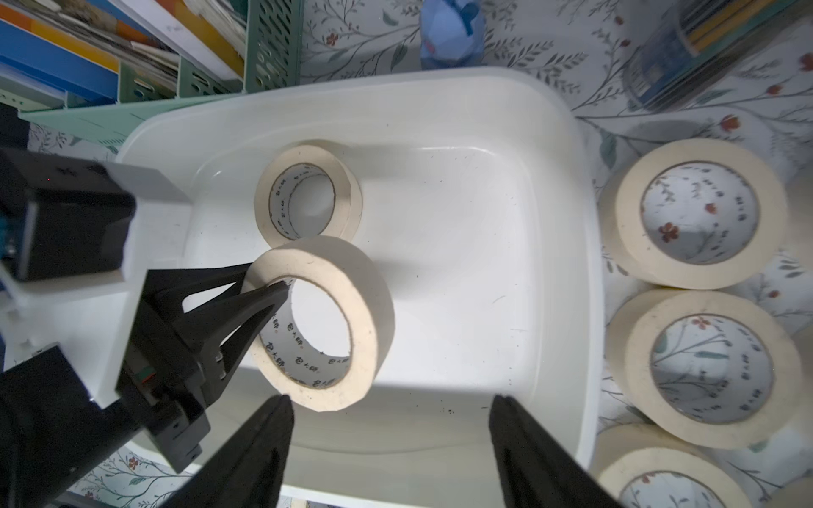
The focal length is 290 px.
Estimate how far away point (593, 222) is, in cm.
20.5
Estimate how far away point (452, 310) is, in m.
0.306
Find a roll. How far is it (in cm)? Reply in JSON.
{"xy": [692, 212], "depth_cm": 26.6}
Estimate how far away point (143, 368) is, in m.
0.141
